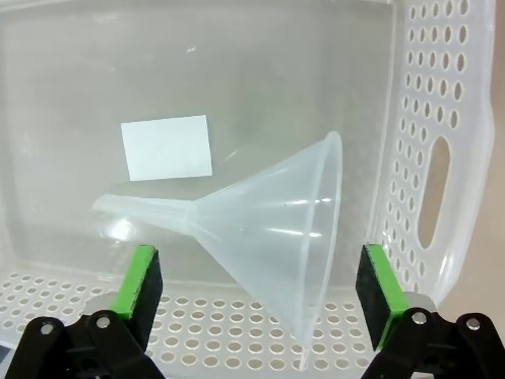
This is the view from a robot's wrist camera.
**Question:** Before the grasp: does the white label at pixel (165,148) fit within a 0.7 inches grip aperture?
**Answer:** No

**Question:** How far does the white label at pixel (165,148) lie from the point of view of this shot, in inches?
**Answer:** 8.3

